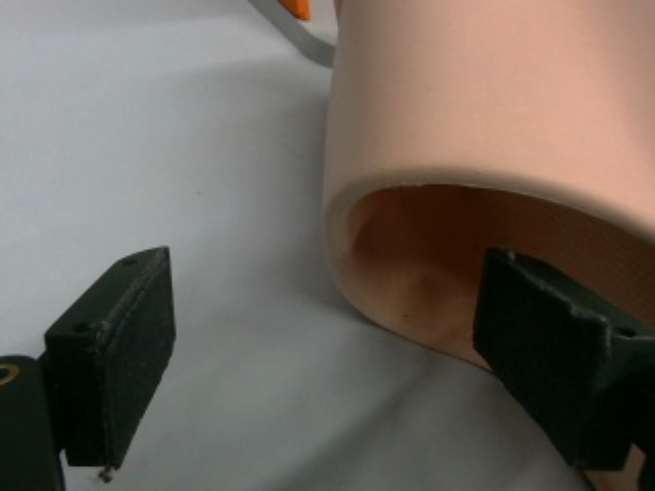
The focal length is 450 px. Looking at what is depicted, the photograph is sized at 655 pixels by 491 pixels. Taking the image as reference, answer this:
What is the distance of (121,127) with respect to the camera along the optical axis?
165 millimetres

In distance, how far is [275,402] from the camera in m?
0.120

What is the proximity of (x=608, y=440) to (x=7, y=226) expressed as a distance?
0.155 metres

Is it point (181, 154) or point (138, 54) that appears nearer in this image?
point (181, 154)

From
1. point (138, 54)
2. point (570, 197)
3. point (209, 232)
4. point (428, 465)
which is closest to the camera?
point (570, 197)

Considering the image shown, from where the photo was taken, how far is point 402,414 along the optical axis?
0.129 m

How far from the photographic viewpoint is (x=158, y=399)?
111 mm

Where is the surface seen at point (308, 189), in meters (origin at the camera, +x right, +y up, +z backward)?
(-0.008, 0.022, -0.172)

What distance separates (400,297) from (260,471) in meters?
0.062

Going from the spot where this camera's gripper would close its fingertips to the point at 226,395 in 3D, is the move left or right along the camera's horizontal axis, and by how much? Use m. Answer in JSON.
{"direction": "left", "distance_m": 0.026}

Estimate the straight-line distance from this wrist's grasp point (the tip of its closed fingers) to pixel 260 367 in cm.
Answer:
3.4

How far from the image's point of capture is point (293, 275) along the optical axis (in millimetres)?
147

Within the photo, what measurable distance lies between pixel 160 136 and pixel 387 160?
125 millimetres

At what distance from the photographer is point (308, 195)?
170 millimetres

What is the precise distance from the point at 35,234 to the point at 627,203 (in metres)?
0.146

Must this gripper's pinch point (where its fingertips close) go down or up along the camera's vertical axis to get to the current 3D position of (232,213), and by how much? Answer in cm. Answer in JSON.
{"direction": "up", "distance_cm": 1.9}

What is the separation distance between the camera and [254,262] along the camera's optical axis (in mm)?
145

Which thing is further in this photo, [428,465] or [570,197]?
[428,465]

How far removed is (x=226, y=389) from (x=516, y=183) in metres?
0.089

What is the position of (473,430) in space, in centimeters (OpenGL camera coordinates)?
(4.2, -5.4, -13.2)

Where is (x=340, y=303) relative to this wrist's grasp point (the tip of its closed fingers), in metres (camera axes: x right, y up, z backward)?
(0.005, -0.011, -0.031)

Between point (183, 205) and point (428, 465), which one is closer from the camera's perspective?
point (428, 465)

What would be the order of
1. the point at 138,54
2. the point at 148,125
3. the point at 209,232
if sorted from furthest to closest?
the point at 138,54, the point at 148,125, the point at 209,232

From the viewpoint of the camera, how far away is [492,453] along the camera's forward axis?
13.0 centimetres

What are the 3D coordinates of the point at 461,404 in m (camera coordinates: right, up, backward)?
(0.039, -0.047, -0.136)

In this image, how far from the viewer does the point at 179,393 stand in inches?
4.48

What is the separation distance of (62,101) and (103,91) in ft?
0.055
